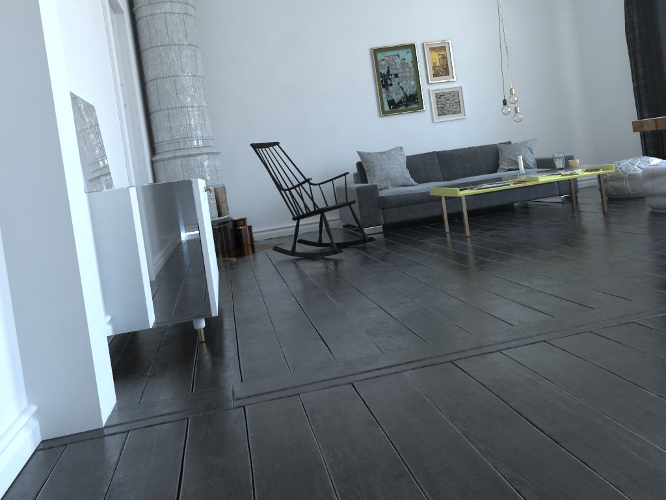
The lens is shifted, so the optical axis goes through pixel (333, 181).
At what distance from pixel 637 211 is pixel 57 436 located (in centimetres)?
444

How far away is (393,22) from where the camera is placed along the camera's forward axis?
22.4ft

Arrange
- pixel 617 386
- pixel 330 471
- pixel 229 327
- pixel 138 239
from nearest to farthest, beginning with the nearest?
1. pixel 330 471
2. pixel 617 386
3. pixel 138 239
4. pixel 229 327

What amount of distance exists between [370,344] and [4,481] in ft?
4.10

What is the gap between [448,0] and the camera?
695 cm

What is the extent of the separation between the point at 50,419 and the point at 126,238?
0.86 metres

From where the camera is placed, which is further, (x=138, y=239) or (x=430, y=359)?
(x=138, y=239)

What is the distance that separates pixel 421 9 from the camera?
22.6 ft

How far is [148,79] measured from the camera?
5796mm

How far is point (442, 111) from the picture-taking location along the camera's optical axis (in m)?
6.93

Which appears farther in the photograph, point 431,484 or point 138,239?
point 138,239

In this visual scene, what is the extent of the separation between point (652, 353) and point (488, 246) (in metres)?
2.26

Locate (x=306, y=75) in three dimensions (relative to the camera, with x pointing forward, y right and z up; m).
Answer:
(6.61, -0.31, 1.23)

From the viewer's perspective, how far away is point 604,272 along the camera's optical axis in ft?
9.22

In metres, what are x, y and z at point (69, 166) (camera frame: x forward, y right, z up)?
(1.80, -0.83, 0.05)

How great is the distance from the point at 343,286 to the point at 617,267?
1464 millimetres

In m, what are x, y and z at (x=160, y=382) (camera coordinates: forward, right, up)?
(2.11, -0.64, -0.74)

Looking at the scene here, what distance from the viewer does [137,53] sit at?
19.9ft

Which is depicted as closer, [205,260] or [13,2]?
[13,2]

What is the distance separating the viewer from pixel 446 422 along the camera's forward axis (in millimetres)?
1485

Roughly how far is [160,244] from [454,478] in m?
1.65

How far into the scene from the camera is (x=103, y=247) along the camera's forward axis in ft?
7.97

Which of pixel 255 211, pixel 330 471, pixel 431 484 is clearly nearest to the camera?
pixel 431 484
